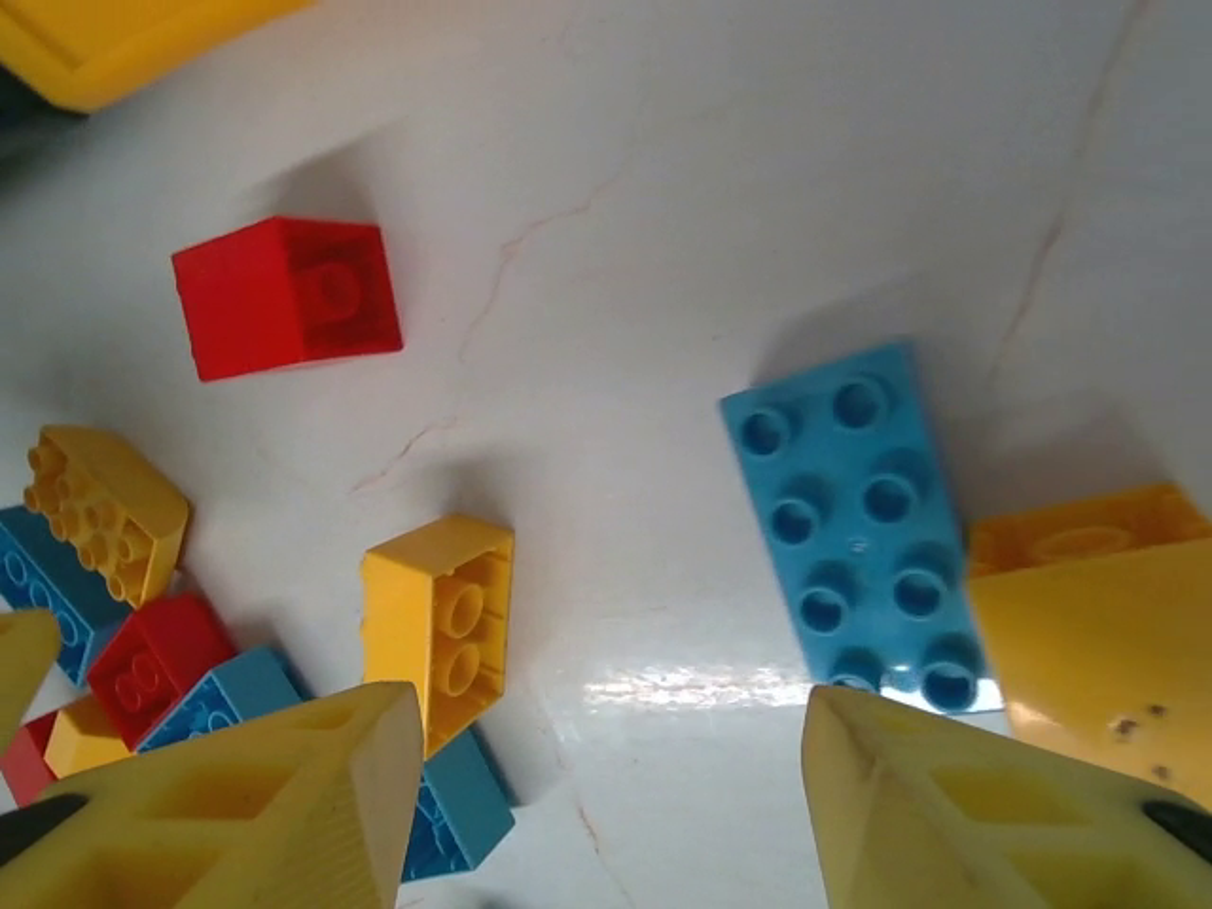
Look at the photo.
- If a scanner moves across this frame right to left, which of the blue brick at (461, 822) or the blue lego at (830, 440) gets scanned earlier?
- the blue lego
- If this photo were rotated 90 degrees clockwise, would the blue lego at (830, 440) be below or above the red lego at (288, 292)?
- below
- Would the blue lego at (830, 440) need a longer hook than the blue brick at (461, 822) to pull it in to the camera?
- no
